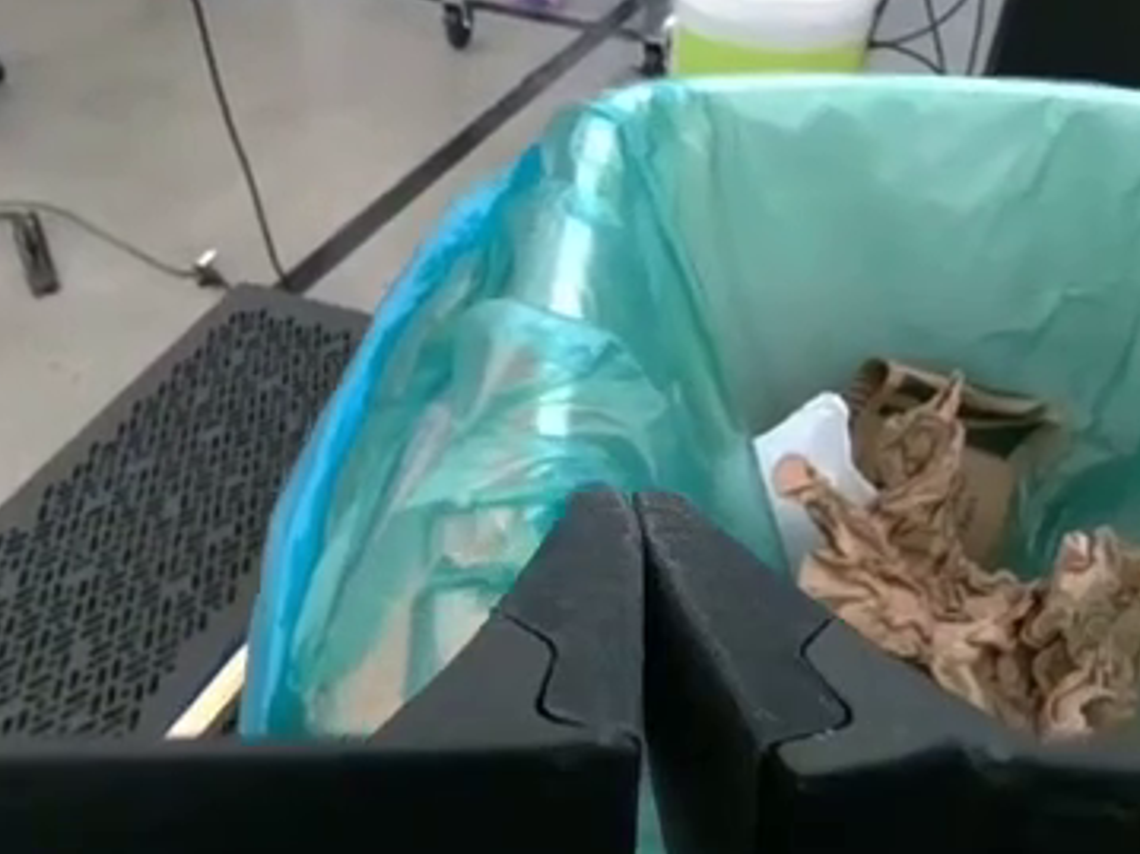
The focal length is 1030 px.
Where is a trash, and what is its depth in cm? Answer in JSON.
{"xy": [1043, 649], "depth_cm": 23.8}
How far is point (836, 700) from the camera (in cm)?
6.3
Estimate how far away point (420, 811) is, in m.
0.034
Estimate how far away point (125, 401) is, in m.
0.891
